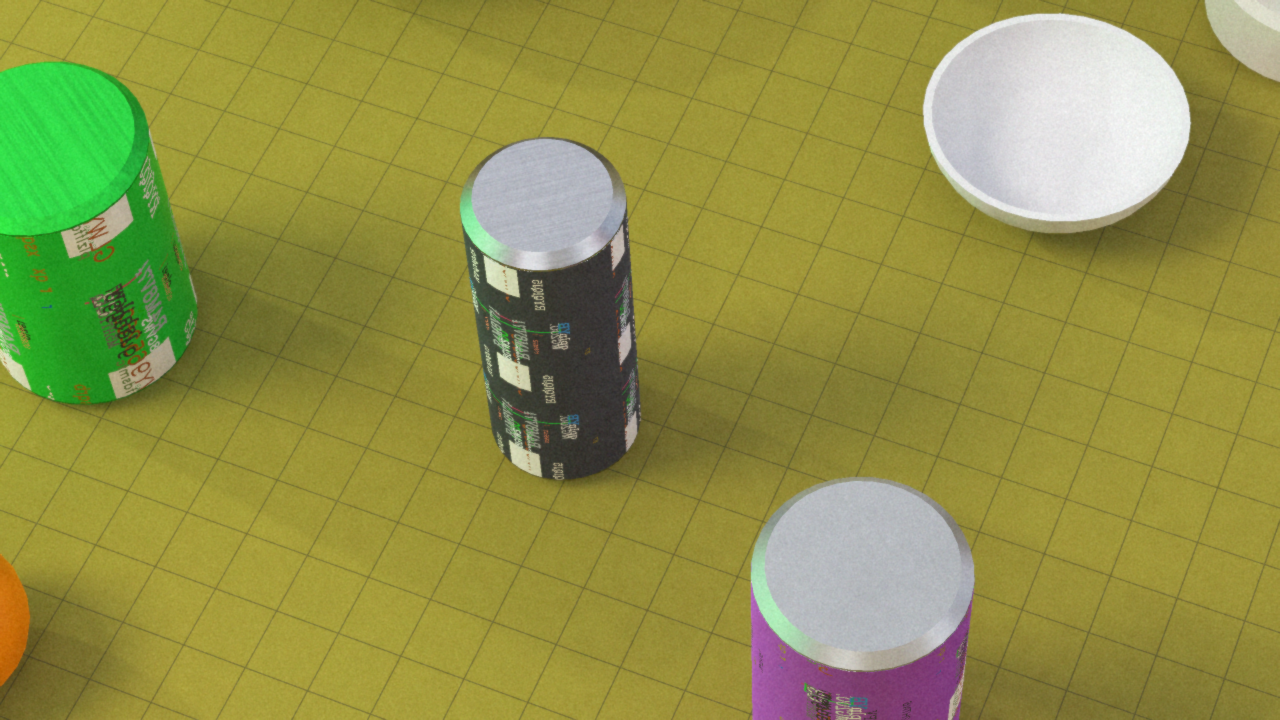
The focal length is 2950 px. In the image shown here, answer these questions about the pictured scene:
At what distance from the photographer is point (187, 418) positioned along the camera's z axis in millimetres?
1054

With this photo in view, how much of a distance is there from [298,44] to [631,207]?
15.4 centimetres

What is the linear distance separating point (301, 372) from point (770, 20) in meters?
0.24

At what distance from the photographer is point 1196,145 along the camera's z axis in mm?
1106

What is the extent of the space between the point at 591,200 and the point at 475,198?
37 mm

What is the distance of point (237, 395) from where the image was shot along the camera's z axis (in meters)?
1.06

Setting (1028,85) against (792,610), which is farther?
(1028,85)

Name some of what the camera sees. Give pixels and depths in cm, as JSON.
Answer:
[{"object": "can", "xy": [85, 240], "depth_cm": 97.9}]

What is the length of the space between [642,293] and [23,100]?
23.3 cm

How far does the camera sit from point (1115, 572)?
100.5cm

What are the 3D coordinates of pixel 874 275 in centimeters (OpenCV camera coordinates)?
(8.6, -3.1, 107.8)

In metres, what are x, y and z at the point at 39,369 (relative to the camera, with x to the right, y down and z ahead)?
(-0.211, 0.003, 1.039)

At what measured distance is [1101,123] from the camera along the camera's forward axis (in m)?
1.11

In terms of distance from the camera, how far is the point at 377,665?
996mm

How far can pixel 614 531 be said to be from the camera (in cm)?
102.1

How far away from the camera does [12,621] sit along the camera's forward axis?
0.97 m

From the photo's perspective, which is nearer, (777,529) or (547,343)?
(777,529)

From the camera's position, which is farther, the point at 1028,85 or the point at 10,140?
the point at 1028,85
